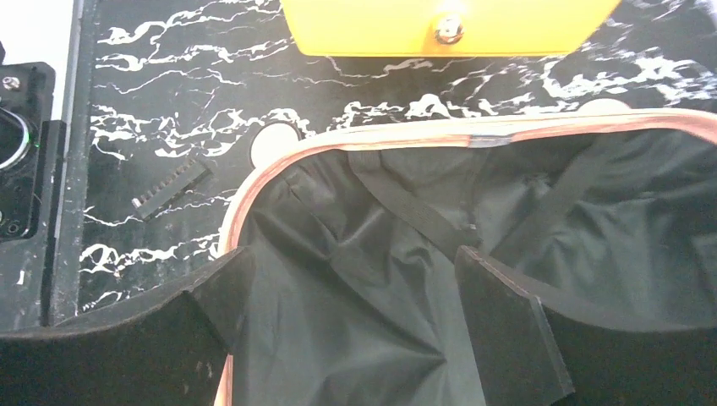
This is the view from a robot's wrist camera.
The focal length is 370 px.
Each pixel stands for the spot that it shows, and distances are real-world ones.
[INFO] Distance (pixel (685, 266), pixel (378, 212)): 10.4 inches.
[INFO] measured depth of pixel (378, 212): 12.7 inches.
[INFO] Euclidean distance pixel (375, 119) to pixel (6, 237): 14.7 inches.
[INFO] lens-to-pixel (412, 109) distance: 15.1 inches.
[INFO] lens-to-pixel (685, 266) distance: 12.1 inches.
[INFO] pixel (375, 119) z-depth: 15.0 inches.
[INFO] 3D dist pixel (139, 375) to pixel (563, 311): 3.4 inches.
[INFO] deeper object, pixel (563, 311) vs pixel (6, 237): Pixel (6, 237).
